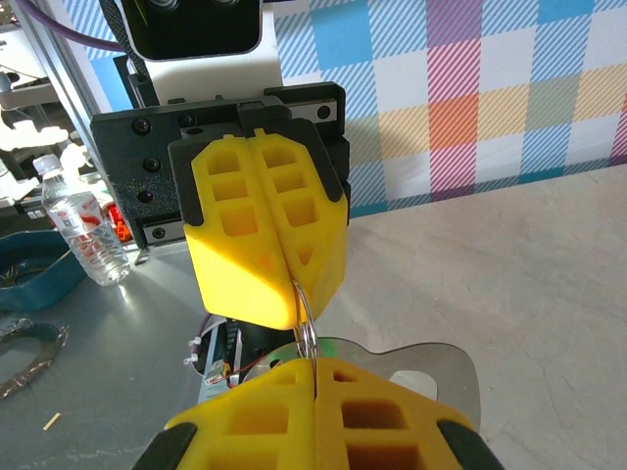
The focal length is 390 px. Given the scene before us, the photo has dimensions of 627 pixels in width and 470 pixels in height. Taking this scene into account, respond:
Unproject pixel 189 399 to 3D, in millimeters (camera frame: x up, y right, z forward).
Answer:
(-188, -137, 439)

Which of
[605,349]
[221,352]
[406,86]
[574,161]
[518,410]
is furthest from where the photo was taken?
[574,161]

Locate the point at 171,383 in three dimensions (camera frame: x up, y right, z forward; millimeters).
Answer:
(-178, -166, 463)

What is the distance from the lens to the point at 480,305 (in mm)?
475

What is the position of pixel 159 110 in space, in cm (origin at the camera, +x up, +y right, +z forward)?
(4.6, -5.4, 13.9)

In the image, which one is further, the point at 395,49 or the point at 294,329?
the point at 395,49

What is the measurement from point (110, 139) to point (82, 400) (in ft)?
1.49

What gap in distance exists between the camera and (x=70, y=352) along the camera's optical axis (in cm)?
54.3

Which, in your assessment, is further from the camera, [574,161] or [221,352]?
[574,161]

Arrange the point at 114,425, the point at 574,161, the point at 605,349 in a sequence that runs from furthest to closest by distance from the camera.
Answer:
the point at 574,161 > the point at 114,425 > the point at 605,349

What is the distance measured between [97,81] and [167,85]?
1.855 feet

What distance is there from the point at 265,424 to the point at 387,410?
2.3 centimetres

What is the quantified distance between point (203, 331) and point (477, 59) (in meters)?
0.60

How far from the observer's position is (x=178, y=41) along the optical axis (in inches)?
5.23

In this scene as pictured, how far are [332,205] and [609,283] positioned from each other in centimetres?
50.3

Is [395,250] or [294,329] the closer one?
[294,329]

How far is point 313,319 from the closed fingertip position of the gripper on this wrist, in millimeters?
17

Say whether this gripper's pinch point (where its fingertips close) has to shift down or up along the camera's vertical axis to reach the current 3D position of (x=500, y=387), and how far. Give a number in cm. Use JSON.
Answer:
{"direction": "down", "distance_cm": 11.6}

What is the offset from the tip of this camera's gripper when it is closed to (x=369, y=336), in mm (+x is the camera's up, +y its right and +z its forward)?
(-87, 73, 376)

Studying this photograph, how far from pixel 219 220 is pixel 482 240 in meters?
0.55

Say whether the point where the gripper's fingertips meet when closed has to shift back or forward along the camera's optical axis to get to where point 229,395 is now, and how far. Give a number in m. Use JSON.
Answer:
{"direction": "back", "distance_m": 0.020}

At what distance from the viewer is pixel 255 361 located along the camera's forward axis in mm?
438

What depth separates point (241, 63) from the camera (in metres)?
0.15

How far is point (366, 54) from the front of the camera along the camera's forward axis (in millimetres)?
611

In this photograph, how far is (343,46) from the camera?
0.60m

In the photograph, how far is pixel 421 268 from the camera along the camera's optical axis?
1.812 feet

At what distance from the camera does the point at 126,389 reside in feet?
1.54
